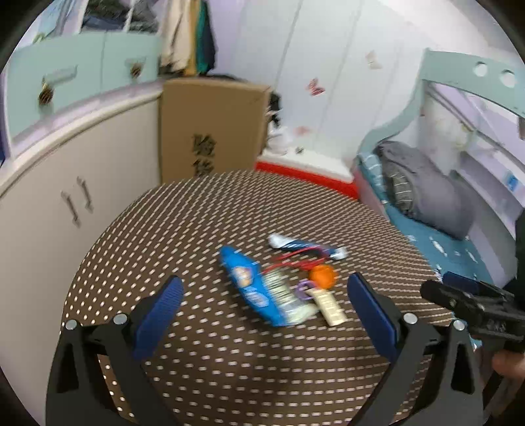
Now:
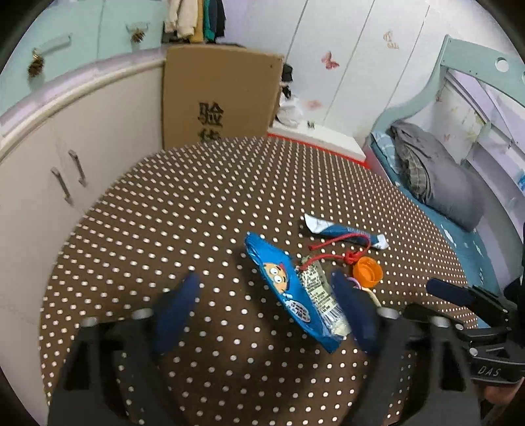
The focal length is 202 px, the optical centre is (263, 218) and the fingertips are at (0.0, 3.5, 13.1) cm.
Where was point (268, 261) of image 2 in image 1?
[237, 265]
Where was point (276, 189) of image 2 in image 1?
[253, 213]
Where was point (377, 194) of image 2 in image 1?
[346, 212]
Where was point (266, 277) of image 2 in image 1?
[234, 274]
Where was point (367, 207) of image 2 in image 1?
[334, 225]
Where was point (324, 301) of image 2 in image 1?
[282, 298]
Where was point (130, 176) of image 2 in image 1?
[131, 209]
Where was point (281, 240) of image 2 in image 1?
[252, 251]
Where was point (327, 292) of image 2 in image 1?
[285, 291]
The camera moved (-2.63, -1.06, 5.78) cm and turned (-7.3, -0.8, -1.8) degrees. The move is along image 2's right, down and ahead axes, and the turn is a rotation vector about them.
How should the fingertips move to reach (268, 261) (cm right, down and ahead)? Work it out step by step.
In image 1: (237, 265)
Lens distortion: small
Corrected for the turn = (237, 265) rotated by (7.3, 0.8, 1.8) degrees = (239, 238)
Disparity in x = 239 - 268 = -29 px
Pixels from centre = 239 - 263 = -24 px
Depth = (focal length · move right - pixels from centre · move ahead) / disparity = (202 · (-2.63) - (-24) · 5.78) / (-29) = (-531.26 - (-138.72)) / (-29) = -392.54 / (-29) = 13.5 cm
Right of the camera = (x - centre x) · depth / focal length = (268 - 263) · 13.5 / 202 = 0.3 cm
Down from the camera = (y - centre y) · depth / focal length = (261 - 218) · 13.5 / 202 = 2.9 cm
Offset = (right, down, depth) - fingertips = (0.3, 2.9, 13.5) - (0.0, 3.5, 13.1) = (0.3, -0.6, 0.4) cm
Would the fingertips close on that exact spot? maybe
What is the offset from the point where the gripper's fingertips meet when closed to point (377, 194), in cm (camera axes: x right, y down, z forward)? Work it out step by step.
In image 1: (346, 212)
Lens distortion: too large to triangulate
Depth ≈ 28.7 cm
Right of the camera ≈ 18.4 cm
Down from the camera ≈ -3.9 cm
Offset = (right, down, depth) - fingertips = (18.4, -3.9, 28.7) - (0.0, 3.5, 13.1) = (18.4, -7.4, 15.6) cm
Would the fingertips close on that exact spot? no
